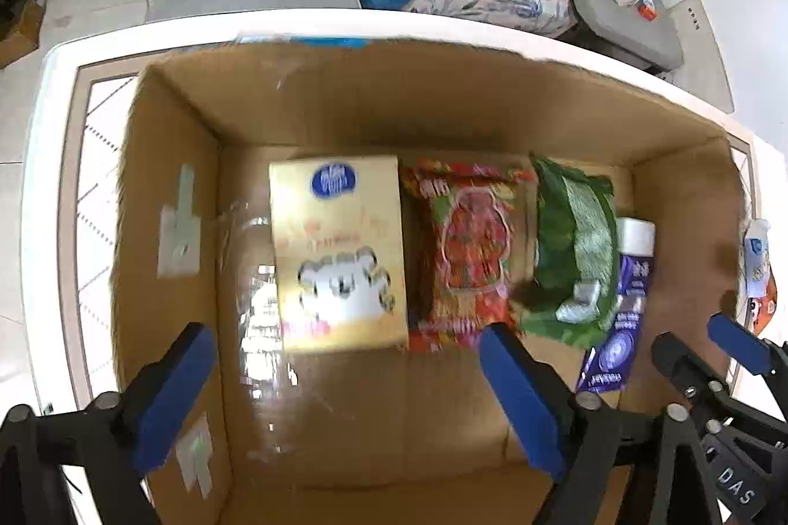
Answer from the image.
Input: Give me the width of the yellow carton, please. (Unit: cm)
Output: 5.9 cm
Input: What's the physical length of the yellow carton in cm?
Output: 8.9 cm
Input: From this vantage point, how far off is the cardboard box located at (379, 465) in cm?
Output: 20.4 cm
